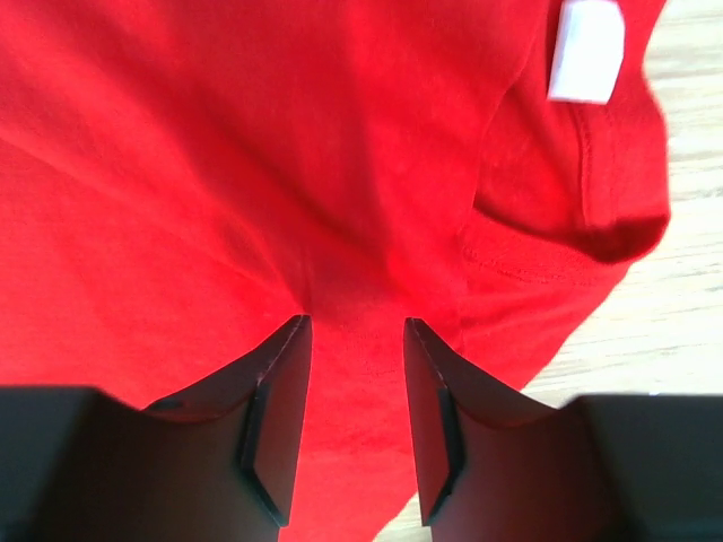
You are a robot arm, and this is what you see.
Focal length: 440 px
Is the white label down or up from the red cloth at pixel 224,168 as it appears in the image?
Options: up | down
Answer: up
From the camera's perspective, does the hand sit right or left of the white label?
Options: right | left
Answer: left
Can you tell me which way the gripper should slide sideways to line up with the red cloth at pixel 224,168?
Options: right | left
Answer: left
